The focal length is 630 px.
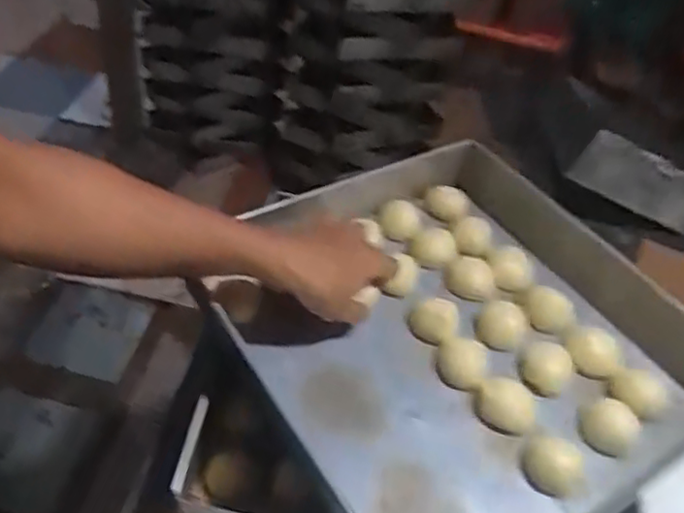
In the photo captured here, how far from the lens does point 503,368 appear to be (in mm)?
642

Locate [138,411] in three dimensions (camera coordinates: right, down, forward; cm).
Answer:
(-56.3, 43.0, 171.5)

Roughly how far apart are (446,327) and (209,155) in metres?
2.19

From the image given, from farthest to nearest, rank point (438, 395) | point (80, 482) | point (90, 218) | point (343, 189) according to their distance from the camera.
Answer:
point (80, 482) → point (343, 189) → point (438, 395) → point (90, 218)

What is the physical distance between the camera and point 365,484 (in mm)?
553

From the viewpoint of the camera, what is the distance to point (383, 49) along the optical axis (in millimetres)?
2110

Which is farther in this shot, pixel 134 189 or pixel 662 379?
pixel 662 379

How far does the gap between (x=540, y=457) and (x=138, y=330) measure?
1564 millimetres

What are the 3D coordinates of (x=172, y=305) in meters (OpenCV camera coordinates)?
(-0.532, 0.155, 1.951)

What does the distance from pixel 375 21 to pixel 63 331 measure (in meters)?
1.37

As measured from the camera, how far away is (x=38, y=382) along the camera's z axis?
1.85 meters

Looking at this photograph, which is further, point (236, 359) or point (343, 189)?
point (343, 189)

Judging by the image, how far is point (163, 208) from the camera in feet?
1.68

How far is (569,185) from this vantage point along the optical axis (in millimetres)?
2166

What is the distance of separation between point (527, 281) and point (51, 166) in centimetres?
51.6

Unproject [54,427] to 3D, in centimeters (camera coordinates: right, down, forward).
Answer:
(-77.4, 46.1, 165.6)

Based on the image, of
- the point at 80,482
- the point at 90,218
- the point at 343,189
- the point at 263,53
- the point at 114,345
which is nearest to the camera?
the point at 90,218

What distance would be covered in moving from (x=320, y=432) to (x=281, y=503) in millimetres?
86

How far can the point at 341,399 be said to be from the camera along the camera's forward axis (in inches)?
23.81

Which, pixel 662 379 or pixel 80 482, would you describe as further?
pixel 80 482

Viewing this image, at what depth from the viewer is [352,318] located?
65.2cm

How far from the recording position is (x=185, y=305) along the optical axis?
195.9 centimetres

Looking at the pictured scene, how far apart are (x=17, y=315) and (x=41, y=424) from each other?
518 millimetres
